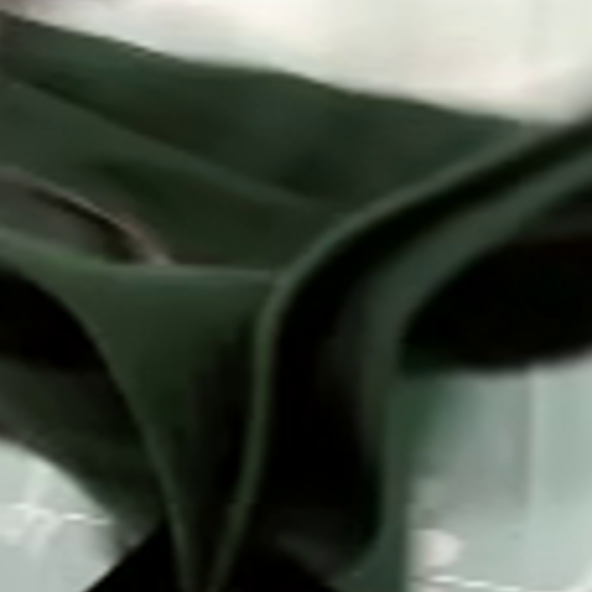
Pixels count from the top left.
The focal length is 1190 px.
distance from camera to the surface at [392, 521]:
42.2 cm
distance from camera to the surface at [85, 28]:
52.4 cm
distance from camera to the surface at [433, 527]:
41.6 cm
